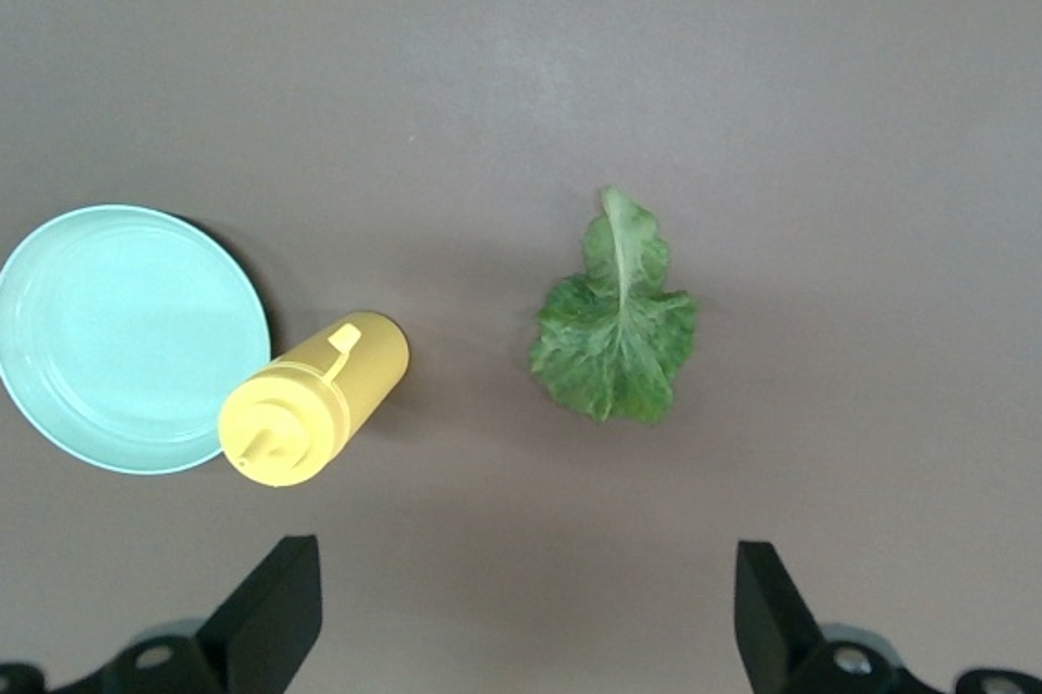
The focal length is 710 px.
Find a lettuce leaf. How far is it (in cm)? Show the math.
Pixel: (615, 331)
Opposite edges: (576, 412), (666, 243)
Size in the image = √((666 − 576)² + (412 − 243)²) = 191 px
True size ≈ 14.3 cm
Depth = focal length × true size ÷ size in the image = 710 × 14.3 ÷ 191 = 53.2 cm
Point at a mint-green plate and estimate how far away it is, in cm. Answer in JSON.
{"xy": [106, 325], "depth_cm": 51.6}
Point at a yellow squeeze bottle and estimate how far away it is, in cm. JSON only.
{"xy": [309, 402], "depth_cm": 36.5}
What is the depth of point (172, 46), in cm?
48.7
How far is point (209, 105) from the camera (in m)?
0.49
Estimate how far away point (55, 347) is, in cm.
51.6
